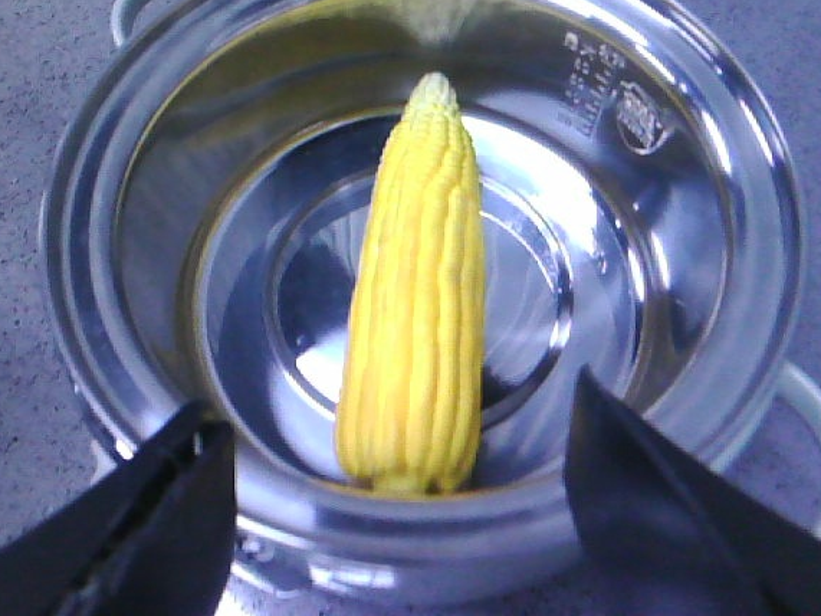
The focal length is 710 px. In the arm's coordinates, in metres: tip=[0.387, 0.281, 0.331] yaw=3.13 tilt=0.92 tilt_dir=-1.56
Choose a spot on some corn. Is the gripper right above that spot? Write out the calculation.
Corn: pixel (407, 413)
Where the gripper would land: (410, 534)
Error right in the picture ≈ 0.000 m
Error up in the picture ≈ 0.039 m
Picture right, in the arm's axes = (cos(yaw), sin(yaw)) = (cos(3.13), sin(3.13)) = (-1.000, 0.012)
Picture up, in the arm's axes = (-sin(yaw), cos(yaw)) = (-0.012, -1.000)
Move = error right * picture right + error up * picture up = 0.000 * (-1.000, 0.012) + 0.039 * (-0.012, -1.000) = (0.000, -0.039) m
New position = tip + move = (0.387, 0.281) + (0.000, -0.039) = (0.387, 0.242) m
Distance to move = sqrt(0.000^2 + (-0.039)^2) = 0.039 m
Lined up (within 0.02 m)? 0.039 >= 0.02, so no
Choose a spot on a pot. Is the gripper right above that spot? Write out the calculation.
Pot: pixel (206, 202)
Where the gripper would land: (410, 534)
Error right in the picture ≈ -0.081 m
Error up in the picture ≈ 0.137 m
Picture right, in the arm's axes = (cos(yaw), sin(yaw)) = (cos(3.13), sin(3.13)) = (-1.000, 0.012)
Picture up, in the arm's axes = (-sin(yaw), cos(yaw)) = (-0.012, -1.000)
Move = error right * picture right + error up * picture up = -0.081 * (-1.000, 0.012) + 0.137 * (-0.012, -1.000) = (0.079, -0.138) m
New position = tip + move = (0.387, 0.281) + (0.079, -0.138) = (0.466, 0.143) m
Distance to move = sqrt(0.079^2 + (-0.138)^2) = 0.159 m
Lined up (within 0.02 m)? 0.159 >= 0.02, so no
